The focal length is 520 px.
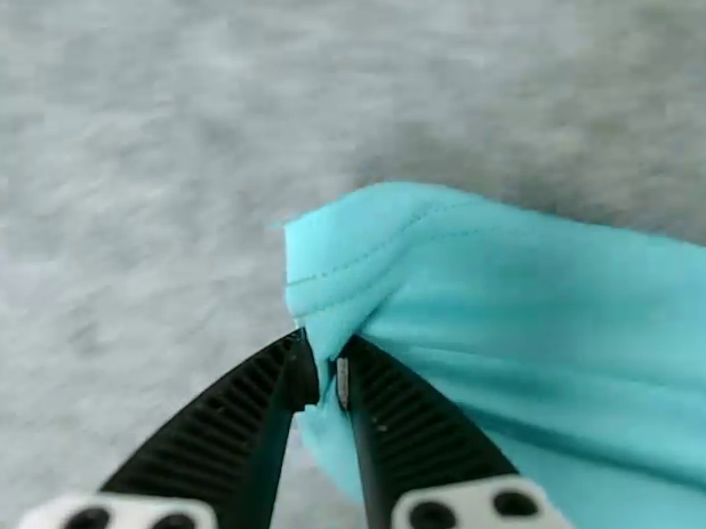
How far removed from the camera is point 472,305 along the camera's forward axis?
13.5 centimetres

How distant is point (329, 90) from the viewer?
123 millimetres

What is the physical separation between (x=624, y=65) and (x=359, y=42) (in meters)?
0.061

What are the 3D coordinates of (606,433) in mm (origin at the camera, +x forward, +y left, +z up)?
(143, -68, -46)

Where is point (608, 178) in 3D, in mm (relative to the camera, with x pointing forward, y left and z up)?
(133, -65, 22)

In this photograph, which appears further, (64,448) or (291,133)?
(64,448)

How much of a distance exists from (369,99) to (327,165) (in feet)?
0.063

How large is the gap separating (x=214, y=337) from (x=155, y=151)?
2.27 inches

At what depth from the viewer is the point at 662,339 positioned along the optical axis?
13.7 centimetres

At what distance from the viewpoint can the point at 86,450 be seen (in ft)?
0.591

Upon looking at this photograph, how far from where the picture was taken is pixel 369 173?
0.435ft

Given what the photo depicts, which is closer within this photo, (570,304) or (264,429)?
(264,429)

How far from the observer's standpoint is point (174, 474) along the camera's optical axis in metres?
0.083

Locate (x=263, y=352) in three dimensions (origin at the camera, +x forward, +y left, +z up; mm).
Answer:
(117, 20, -20)

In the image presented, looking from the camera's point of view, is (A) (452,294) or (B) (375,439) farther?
(A) (452,294)

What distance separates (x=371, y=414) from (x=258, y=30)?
0.286 ft

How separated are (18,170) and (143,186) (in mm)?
32

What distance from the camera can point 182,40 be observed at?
4.64 inches

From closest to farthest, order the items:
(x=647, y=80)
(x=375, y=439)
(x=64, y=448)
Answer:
(x=375, y=439) → (x=647, y=80) → (x=64, y=448)

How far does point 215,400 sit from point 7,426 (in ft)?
0.397

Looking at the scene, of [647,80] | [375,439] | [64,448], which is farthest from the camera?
[64,448]

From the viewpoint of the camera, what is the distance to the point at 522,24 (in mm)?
117

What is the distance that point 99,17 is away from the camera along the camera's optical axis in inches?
4.55
